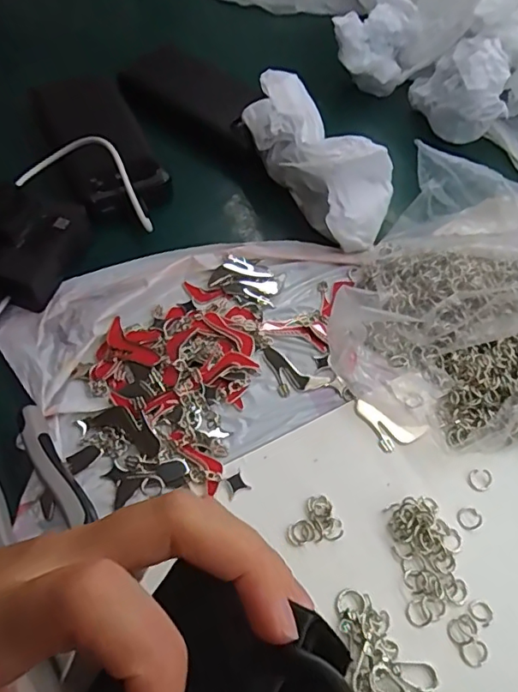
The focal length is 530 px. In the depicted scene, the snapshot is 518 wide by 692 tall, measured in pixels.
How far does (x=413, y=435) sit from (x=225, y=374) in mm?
125

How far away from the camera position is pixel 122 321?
36.3 cm

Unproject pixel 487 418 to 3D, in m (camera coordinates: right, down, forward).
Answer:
(0.143, 0.046, 0.330)

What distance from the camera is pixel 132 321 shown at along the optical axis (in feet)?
1.213

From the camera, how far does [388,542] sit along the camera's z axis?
0.980 ft

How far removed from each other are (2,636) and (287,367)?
247 millimetres

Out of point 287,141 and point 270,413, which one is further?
point 287,141

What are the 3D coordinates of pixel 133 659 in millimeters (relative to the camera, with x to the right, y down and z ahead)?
(-27, 68, 115)

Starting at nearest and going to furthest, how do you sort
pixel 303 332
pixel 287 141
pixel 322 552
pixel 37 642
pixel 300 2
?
pixel 37 642
pixel 322 552
pixel 303 332
pixel 287 141
pixel 300 2

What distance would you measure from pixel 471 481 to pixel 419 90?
0.361 meters

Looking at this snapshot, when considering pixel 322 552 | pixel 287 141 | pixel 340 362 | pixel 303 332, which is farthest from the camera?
pixel 287 141

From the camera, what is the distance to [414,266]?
37.5 cm

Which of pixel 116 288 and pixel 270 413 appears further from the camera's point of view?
pixel 116 288

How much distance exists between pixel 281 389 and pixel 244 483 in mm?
67

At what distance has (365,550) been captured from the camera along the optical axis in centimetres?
29.6

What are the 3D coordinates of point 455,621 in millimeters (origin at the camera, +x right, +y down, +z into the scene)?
(103, 144, 278)

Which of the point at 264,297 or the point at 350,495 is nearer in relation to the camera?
the point at 350,495

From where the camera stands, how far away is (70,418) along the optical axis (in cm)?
32.7

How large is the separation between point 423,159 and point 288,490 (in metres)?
0.263

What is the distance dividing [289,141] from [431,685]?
36.3 cm

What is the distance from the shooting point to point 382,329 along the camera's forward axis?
0.360m

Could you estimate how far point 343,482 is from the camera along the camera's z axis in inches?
12.41

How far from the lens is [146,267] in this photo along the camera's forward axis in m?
0.386
